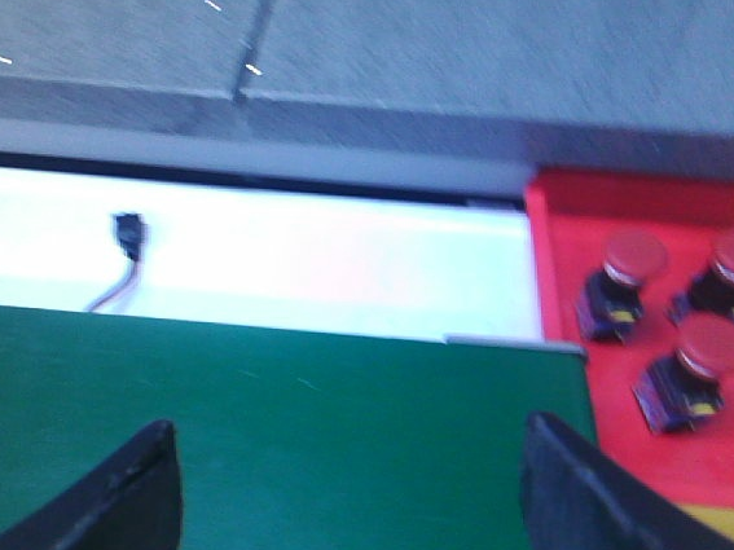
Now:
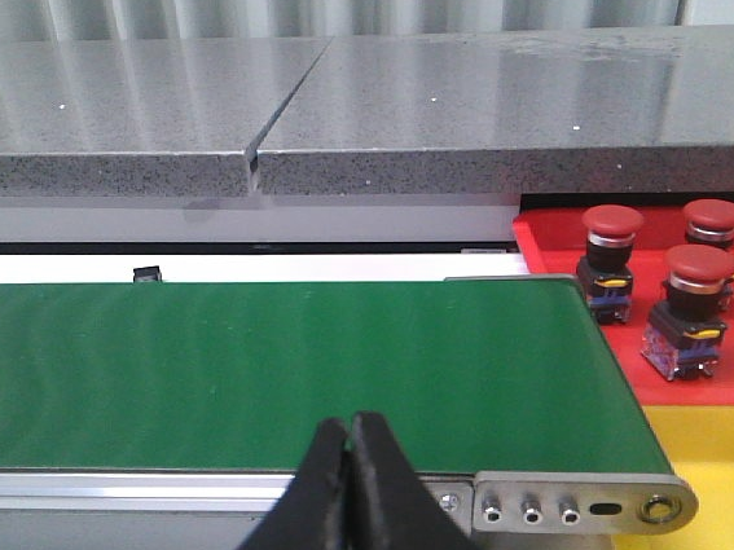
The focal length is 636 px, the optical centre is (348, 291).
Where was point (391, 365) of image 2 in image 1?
[378, 477]
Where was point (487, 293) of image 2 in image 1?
[485, 365]
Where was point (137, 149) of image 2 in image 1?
[100, 75]
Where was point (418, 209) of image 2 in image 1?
[425, 161]
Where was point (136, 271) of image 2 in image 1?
[114, 219]
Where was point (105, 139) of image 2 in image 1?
[59, 45]
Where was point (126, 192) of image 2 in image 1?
[90, 121]
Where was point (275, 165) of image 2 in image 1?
[263, 108]
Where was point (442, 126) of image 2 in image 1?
[464, 59]
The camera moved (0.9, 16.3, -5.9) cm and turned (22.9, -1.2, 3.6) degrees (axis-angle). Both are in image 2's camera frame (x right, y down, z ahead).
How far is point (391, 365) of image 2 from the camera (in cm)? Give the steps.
Same point in image 1: (378, 477)
Lens distortion: small
With the camera's turn undone = (378, 477) rotated by (-22.9, 1.2, -3.6) degrees = (424, 807)
Shift in y = 807 - 365 = 442 px
Pixels from centre = 807 - 291 = 516 px
Depth = (focal length * move down - pixels from centre * move ahead) / shift = (636 * 16.3 - 516 * (-5.9)) / 442 = (10366.8 - (-3044.4)) / 442 = 13411.2 / 442 = 30.3 cm
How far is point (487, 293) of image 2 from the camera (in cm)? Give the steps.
Same point in image 1: (485, 365)
Lens distortion: small
With the camera's turn undone = (485, 365) rotated by (-22.9, 1.2, -3.6) degrees = (533, 641)
Shift in y = 641 - 293 = 348 px
Pixels from centre = 641 - 291 = 350 px
Depth = (focal length * move down - pixels from centre * move ahead) / shift = (636 * 16.3 - 350 * (-5.9)) / 348 = (10366.8 - (-2065)) / 348 = 12431.8 / 348 = 35.7 cm
